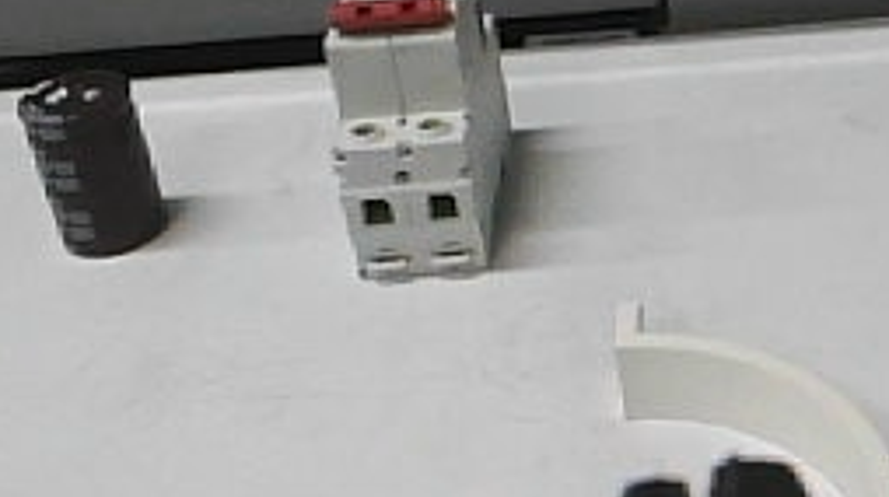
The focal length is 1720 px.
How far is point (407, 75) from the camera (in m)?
0.46
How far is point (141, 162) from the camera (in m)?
0.50
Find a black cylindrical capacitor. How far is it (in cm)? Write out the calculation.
Position in the image: (85, 131)
Edges: (65, 74), (124, 250)
Apparent span = sqrt((124 - 65)^2 + (250 - 74)^2) = 186 px
Physical span ≈ 5.2 cm
Depth = focal length * physical span / apparent span = 1720 * 5.2 / 186 = 48.1 cm
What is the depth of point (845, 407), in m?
0.38
